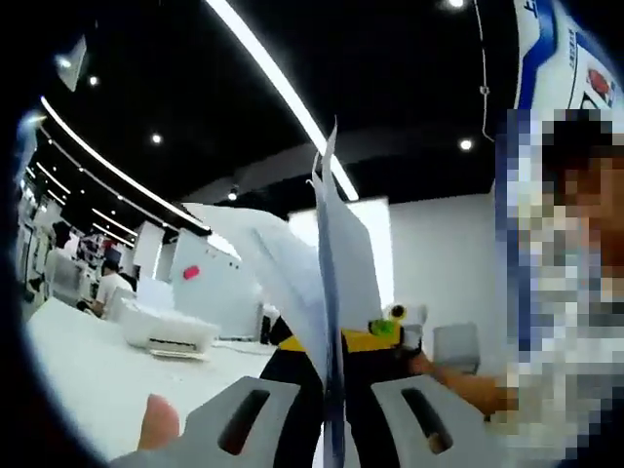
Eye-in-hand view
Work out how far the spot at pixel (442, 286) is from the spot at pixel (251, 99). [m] The distance is about 3.113 meters.
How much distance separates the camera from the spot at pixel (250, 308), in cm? Its depth is about 146.2 centimeters.
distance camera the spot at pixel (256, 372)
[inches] The spot at pixel (256, 372) sits about 23.9 inches away.
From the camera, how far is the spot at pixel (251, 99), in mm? I'd estimate 1793 millimeters.
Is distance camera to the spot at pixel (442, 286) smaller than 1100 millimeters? No.
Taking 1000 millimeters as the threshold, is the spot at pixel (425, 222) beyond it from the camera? Yes.
